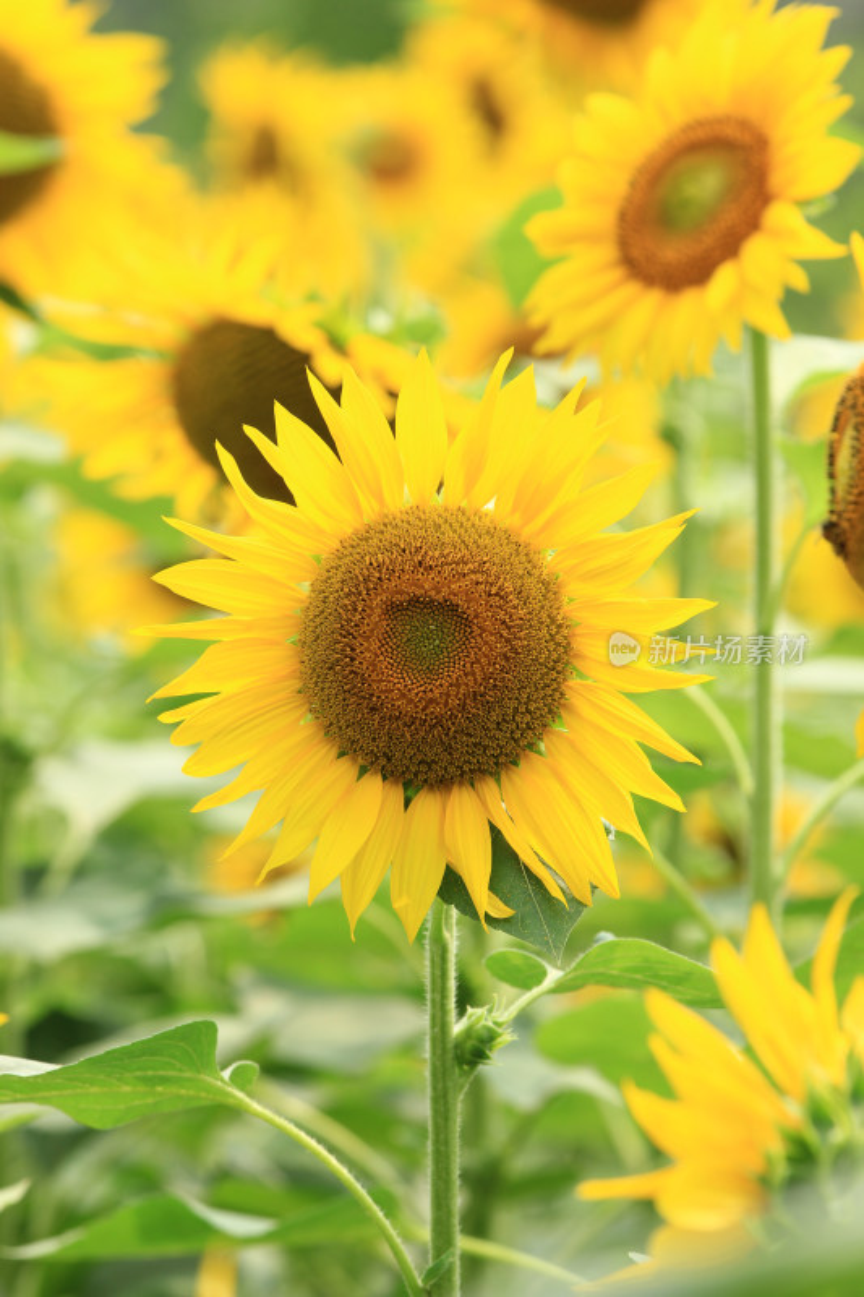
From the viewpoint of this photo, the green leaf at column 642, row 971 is 88 centimeters away.
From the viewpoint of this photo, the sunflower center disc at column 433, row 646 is 89 centimeters away.
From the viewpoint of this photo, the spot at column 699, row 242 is 108 centimeters away.
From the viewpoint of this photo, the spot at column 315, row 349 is 106 centimeters away.
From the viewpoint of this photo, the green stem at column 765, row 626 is 108 centimeters away.
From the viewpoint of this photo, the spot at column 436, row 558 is 88 centimeters away.
